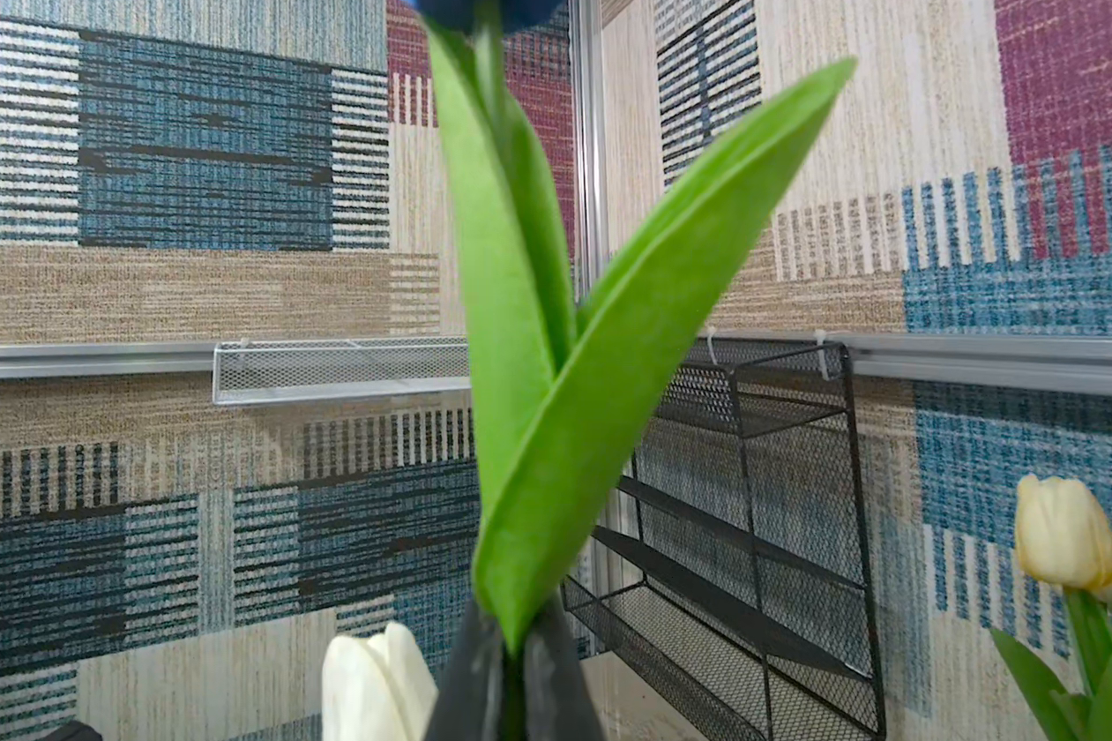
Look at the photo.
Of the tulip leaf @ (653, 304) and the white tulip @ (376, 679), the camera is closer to the tulip leaf.
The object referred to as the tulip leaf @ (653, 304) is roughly 7.1 cm long.
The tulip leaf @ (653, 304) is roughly 1.3 cm across.
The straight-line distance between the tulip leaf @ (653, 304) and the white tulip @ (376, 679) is 13.3 cm.
